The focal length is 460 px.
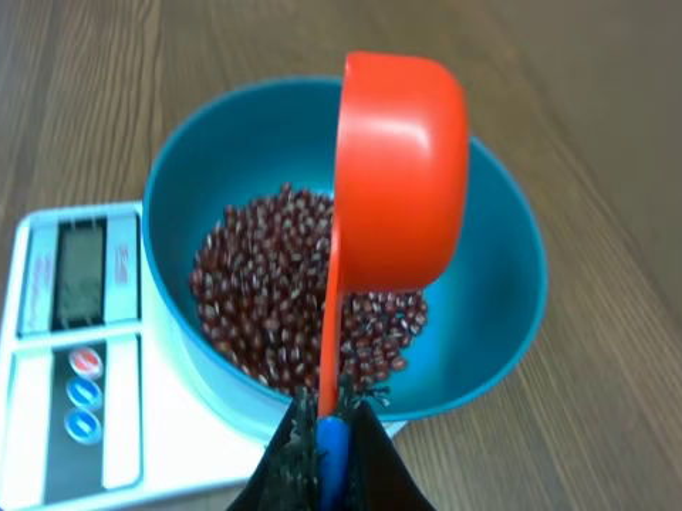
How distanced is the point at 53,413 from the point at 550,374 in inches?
10.84

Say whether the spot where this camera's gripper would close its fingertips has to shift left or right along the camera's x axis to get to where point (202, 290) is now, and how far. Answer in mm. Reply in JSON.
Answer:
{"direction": "left", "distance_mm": 62}

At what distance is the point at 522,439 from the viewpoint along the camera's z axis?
265mm

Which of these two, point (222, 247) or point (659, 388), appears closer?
point (222, 247)

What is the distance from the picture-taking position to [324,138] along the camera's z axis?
249mm

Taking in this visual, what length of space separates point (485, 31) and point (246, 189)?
1.340 feet

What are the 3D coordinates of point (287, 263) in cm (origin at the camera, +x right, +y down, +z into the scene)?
(-2.6, 0.4, 22.9)

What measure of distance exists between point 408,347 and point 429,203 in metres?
0.14

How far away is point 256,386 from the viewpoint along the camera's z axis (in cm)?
14.3

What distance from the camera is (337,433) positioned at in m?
0.08

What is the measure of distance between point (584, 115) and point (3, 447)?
0.49 m

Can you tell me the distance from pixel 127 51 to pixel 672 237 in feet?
1.47

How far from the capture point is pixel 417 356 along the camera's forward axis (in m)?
0.22

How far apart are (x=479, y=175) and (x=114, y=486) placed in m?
0.22

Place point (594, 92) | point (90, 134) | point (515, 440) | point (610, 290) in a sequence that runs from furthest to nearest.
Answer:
point (594, 92), point (610, 290), point (90, 134), point (515, 440)

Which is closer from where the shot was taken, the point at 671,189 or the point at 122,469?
the point at 122,469

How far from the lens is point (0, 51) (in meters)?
0.33

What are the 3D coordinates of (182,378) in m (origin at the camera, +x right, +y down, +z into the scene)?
(-0.074, 0.057, 0.215)

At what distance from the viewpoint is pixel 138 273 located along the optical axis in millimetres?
239

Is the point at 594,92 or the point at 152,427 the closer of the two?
the point at 152,427

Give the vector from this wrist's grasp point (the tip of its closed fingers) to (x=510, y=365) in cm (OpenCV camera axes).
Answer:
(6.0, 0.5, 6.9)

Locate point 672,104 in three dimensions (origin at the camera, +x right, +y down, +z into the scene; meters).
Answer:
(0.257, -0.117, 0.352)

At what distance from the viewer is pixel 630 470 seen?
270 mm

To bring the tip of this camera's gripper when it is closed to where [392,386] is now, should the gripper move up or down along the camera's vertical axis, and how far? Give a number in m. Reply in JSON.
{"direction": "down", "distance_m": 0.025}

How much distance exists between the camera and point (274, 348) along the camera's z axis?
202mm

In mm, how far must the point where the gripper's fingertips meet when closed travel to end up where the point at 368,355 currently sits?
120

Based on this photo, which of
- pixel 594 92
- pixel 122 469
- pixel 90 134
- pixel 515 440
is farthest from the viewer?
pixel 594 92
